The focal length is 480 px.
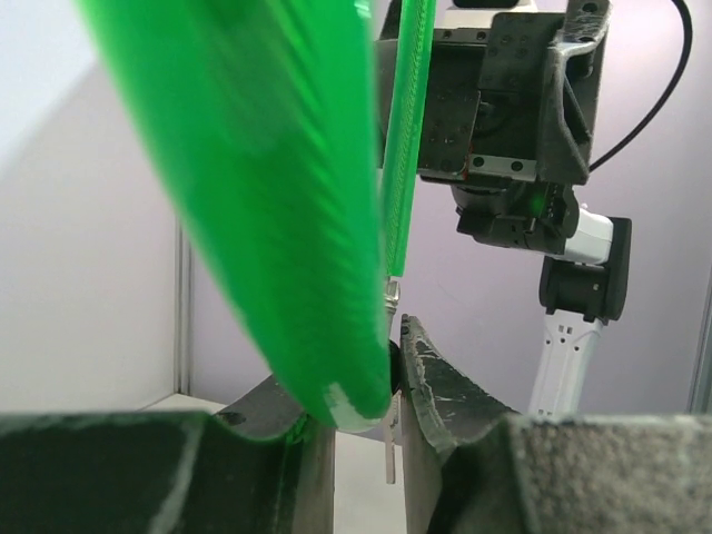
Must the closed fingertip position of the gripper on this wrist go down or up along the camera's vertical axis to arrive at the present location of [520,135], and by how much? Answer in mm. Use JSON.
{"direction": "up", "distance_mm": 90}

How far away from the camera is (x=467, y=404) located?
8.0 cm

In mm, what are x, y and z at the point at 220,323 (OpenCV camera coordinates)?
(-303, 126, 1088)

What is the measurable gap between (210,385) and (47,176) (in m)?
0.557

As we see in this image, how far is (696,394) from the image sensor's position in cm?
77.0

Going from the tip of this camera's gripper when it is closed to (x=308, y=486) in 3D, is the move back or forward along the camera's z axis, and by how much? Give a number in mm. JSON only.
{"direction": "back", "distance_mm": 91}

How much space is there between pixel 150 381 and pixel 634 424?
1135mm

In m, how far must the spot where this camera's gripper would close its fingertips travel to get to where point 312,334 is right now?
0.077

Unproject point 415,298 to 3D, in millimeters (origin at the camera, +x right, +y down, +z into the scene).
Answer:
(117, 62, 929)

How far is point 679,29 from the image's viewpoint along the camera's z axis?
738 millimetres

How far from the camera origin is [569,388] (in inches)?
21.60

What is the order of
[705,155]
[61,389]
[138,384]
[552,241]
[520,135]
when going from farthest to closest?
1. [138,384]
2. [61,389]
3. [705,155]
4. [552,241]
5. [520,135]

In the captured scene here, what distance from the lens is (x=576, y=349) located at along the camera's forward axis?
547 millimetres

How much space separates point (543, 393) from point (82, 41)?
884 millimetres

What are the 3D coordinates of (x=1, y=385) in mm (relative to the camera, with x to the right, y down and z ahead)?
(-540, 181, 745)

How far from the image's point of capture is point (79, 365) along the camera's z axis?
2.857 ft

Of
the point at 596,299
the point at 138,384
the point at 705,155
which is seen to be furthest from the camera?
the point at 138,384

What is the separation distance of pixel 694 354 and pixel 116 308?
1.046m

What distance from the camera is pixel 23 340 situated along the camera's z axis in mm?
771

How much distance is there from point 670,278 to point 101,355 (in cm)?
102.6

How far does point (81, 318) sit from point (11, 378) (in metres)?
0.142

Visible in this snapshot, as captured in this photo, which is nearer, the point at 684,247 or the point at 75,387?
the point at 684,247

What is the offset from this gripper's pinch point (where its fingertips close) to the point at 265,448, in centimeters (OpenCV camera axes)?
(-1.3, -0.1, -10.4)

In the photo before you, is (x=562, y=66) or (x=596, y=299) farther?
(x=596, y=299)

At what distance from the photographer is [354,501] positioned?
0.724m

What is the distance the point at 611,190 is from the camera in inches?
31.28
